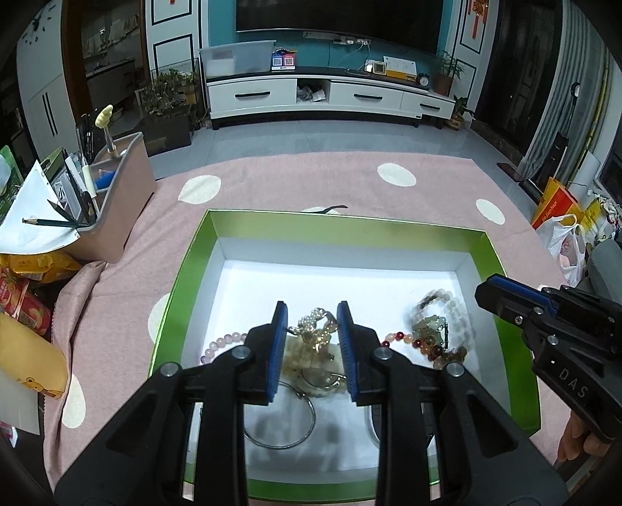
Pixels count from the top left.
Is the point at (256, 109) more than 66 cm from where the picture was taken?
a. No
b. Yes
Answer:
b
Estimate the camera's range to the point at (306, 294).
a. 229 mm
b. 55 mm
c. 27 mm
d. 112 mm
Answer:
a
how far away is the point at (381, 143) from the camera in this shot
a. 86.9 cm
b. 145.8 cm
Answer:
b
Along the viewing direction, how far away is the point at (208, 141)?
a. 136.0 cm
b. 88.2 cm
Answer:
a
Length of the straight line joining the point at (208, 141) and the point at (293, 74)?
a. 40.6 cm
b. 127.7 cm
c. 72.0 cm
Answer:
c
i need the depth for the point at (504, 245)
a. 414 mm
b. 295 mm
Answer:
b
